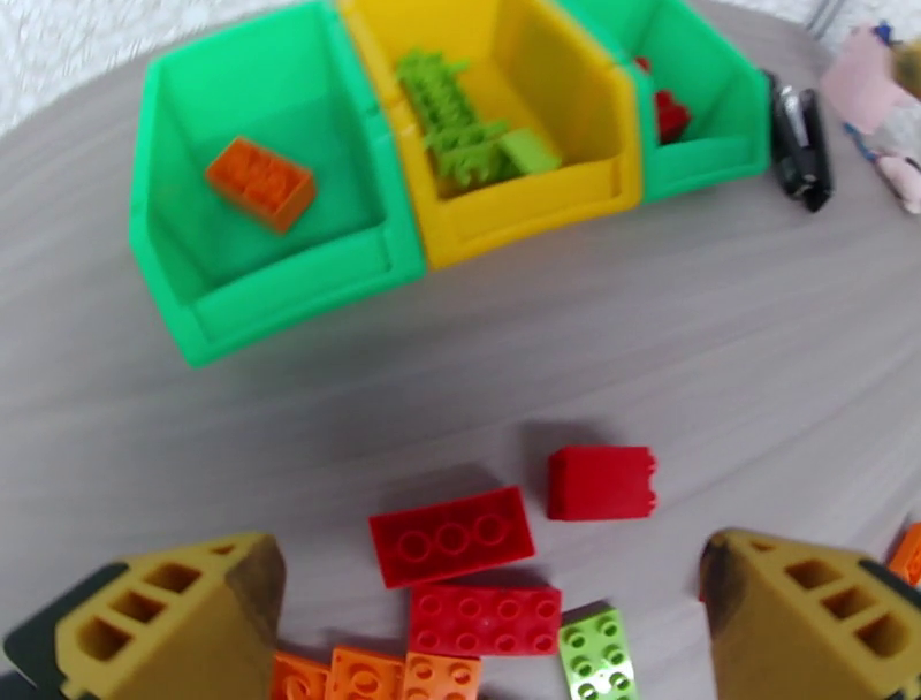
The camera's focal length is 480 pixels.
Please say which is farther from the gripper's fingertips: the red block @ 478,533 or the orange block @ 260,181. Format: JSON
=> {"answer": "orange block"}
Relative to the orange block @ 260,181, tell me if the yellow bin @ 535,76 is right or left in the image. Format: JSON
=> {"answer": "right"}
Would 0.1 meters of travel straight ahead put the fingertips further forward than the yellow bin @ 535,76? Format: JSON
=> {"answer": false}
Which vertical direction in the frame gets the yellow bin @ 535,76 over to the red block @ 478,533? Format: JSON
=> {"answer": "down"}
